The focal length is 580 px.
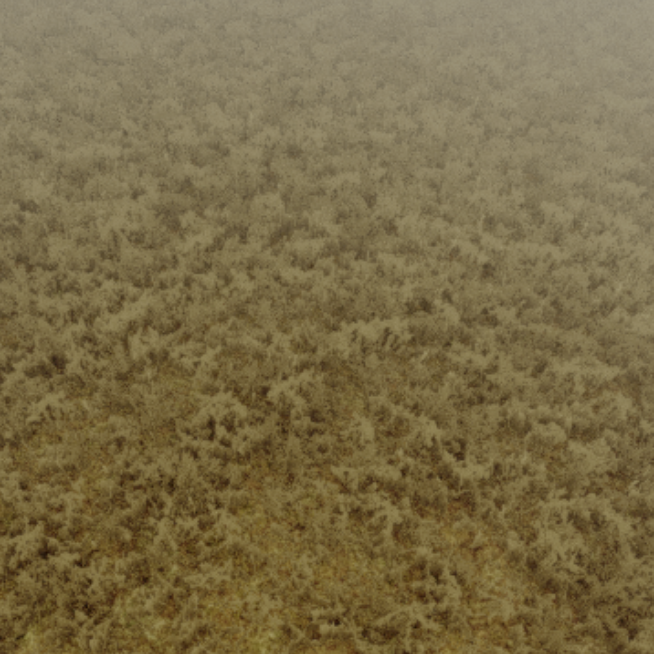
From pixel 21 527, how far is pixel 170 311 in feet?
12.4

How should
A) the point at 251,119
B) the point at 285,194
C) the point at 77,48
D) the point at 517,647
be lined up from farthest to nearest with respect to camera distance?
the point at 77,48, the point at 251,119, the point at 285,194, the point at 517,647

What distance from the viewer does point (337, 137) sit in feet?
41.6

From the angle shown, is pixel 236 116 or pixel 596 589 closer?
pixel 596 589

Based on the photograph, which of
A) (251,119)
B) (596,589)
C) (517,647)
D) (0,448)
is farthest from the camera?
(251,119)

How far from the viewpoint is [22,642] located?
5.41 m

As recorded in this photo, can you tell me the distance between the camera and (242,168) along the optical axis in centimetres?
1150

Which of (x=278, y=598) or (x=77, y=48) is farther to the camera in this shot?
(x=77, y=48)

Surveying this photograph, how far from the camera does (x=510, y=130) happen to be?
13.9 meters

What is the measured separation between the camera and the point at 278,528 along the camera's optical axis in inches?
260

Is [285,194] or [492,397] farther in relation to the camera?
[285,194]

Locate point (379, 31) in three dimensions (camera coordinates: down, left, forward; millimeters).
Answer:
(-7957, -1273, 17659)

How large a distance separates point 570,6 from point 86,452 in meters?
19.7

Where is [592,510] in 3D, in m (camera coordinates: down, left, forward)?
(2.29, -3.20, 7.32)

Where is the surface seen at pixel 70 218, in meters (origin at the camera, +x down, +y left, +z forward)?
(-1.89, 4.60, 10.28)

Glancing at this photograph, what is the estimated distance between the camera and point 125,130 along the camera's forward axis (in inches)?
507

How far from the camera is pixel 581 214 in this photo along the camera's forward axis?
12.2 metres

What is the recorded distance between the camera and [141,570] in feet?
20.2

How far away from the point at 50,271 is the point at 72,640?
20.2 ft

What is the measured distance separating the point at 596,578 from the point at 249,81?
40.3 feet

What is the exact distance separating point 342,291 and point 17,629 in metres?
6.32

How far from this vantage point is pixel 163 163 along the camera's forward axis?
11585 millimetres

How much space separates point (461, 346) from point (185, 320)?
13.6 ft
